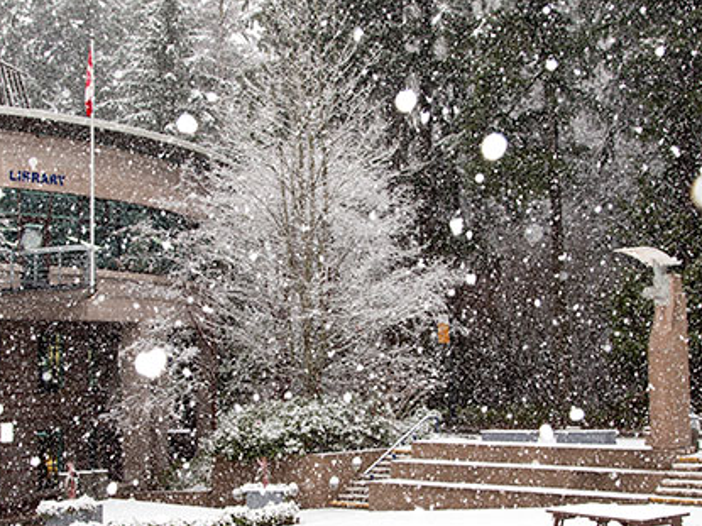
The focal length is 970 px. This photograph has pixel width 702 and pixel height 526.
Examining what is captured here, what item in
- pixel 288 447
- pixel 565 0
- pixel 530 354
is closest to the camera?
pixel 288 447

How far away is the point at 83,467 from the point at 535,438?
14816 mm

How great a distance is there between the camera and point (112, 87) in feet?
158

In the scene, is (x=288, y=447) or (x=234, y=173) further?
(x=234, y=173)

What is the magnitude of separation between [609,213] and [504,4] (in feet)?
43.5

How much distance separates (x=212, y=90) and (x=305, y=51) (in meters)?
17.8

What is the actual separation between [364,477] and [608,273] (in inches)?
773

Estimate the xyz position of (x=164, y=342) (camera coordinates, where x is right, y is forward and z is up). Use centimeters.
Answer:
(-527, 2739, -225)

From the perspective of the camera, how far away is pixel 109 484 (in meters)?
28.0

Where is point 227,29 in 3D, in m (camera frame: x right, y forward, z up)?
(-6.25, 49.22, 11.79)

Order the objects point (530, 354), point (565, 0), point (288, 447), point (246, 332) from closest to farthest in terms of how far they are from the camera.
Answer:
point (288, 447) → point (246, 332) → point (565, 0) → point (530, 354)

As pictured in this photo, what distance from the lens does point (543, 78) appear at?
3075cm

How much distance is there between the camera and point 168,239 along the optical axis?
2963 cm

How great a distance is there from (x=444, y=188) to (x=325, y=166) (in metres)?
8.71

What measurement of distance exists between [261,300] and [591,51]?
1407 cm

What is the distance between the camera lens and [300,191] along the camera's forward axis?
25181 mm

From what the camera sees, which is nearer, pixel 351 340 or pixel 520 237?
pixel 351 340

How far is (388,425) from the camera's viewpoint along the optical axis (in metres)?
24.1

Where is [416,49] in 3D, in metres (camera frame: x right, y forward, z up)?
(2.24, 33.20, 7.25)

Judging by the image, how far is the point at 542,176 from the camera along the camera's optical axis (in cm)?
2967

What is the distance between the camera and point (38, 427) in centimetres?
2847

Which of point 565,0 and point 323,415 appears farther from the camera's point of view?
point 565,0

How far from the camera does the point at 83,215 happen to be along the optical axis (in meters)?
28.0
